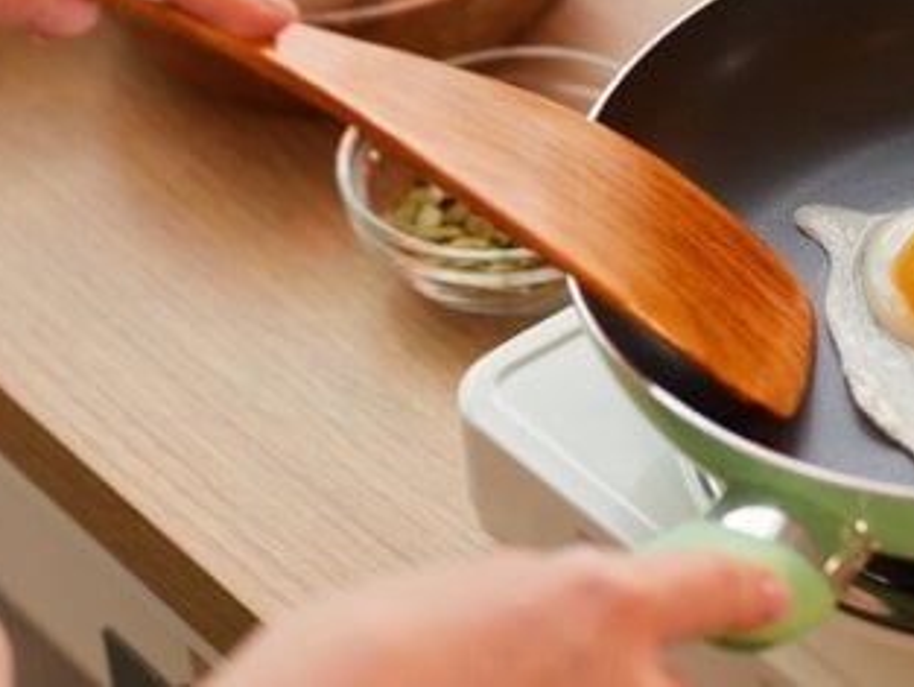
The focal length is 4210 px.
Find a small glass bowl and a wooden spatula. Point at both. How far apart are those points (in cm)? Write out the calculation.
Small glass bowl: at (448, 252), depth: about 116.5 cm
Wooden spatula: at (532, 182), depth: about 107.2 cm
Offset across the image: about 2.8 cm
Depth offset = 116.5 - 107.2 = 9.3 cm
Total distance = sqrt(offset across the image^2 + depth offset^2) = sqrt(2.8^2 + 9.3^2) = 9.7 cm
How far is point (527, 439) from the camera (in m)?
1.065
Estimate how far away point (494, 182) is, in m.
1.077
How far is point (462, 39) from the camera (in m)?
1.252
